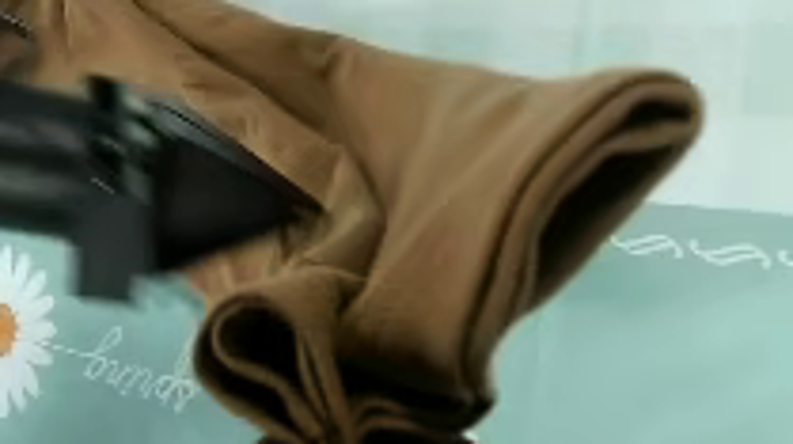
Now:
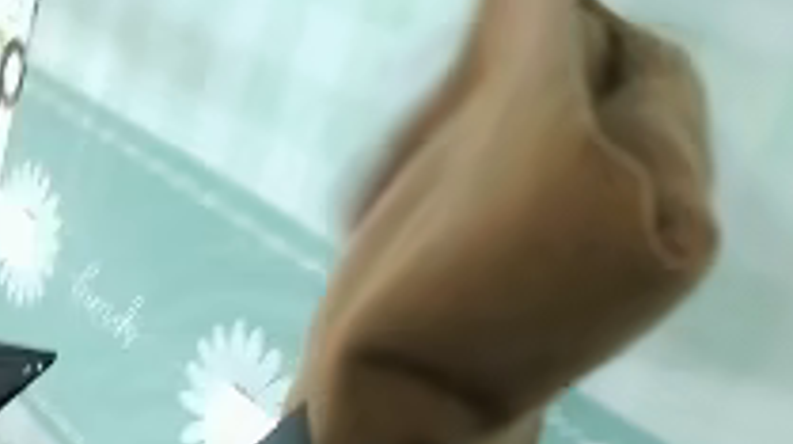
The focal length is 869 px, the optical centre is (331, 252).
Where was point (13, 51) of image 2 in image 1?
out of view
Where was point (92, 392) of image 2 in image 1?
out of view
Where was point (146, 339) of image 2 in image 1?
out of view
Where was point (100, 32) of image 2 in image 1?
out of view
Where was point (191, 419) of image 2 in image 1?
out of view
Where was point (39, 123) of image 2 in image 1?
out of view
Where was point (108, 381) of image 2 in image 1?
out of view
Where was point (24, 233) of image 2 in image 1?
out of view
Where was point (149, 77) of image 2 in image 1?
out of view
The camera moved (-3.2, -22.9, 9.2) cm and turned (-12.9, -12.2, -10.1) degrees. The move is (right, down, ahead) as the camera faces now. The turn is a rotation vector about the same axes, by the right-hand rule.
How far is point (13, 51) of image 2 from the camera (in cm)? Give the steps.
In image 1: out of view, so can't triangulate
Depth by eye ~ 79.6 cm
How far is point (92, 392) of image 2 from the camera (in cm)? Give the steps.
In image 1: out of view, so can't triangulate
Depth by eye ~ 69.7 cm
